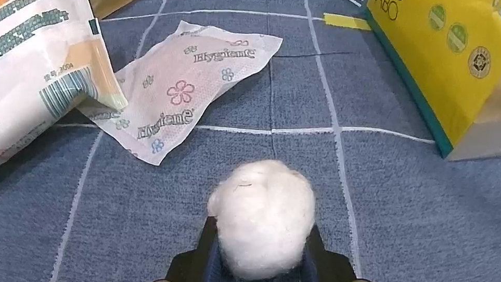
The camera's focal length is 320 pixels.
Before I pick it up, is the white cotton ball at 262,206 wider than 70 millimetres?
No
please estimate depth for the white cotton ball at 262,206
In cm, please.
10.1 centimetres
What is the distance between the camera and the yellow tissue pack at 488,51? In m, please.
0.116 metres
